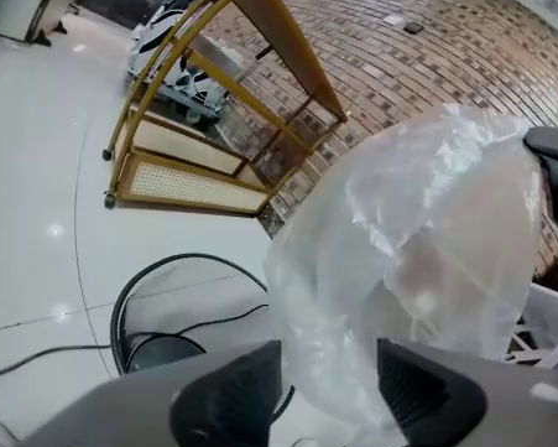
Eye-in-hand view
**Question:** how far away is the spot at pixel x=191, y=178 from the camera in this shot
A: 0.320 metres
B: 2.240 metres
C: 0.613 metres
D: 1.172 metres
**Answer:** C

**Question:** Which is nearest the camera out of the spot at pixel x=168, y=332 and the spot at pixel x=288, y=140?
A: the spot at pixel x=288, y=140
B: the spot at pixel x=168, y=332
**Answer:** B

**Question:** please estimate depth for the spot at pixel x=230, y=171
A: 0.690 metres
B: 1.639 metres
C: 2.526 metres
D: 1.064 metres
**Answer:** D

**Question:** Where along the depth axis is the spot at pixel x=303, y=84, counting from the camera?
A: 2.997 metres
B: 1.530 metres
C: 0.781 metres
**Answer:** C

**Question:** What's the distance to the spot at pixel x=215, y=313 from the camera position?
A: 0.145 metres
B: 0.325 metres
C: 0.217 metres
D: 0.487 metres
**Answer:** D

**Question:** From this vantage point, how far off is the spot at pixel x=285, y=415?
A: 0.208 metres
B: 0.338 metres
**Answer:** B

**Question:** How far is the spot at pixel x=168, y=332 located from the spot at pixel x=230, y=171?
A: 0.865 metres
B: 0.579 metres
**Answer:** A

